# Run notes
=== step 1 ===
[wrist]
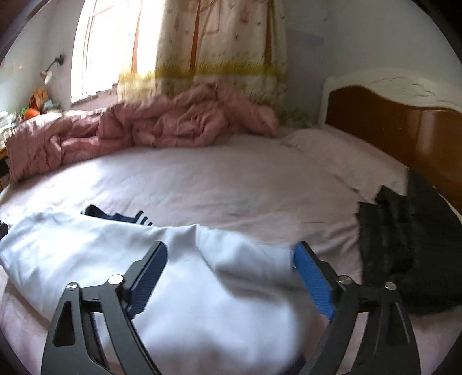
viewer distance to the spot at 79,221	22.8 centimetres
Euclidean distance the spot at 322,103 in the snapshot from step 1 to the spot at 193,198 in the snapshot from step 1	130.2 centimetres
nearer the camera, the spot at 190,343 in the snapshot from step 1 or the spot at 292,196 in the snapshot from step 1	The spot at 190,343 in the snapshot from step 1
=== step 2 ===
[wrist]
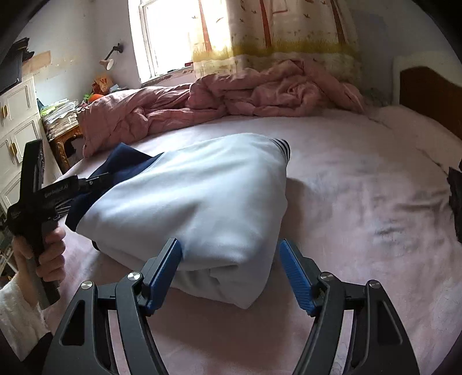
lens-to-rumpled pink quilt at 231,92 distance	71.2 centimetres
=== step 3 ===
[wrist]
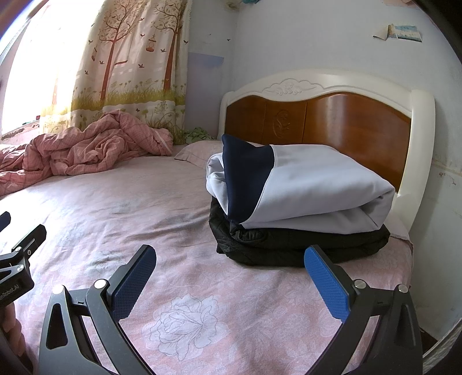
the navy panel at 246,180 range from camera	22.6 centimetres
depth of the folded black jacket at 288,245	21.9 centimetres
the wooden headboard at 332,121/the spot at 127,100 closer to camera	The wooden headboard at 332,121
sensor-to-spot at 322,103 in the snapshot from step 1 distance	111.7 centimetres
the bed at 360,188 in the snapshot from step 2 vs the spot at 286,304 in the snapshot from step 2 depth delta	10.7 centimetres
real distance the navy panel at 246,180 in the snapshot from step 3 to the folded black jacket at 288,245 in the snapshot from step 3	10.3 centimetres
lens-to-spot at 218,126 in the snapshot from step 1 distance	65.6 centimetres
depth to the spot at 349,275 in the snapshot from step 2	13.4 centimetres
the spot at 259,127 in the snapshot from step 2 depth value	56.2 centimetres
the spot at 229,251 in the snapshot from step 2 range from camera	11.3 centimetres
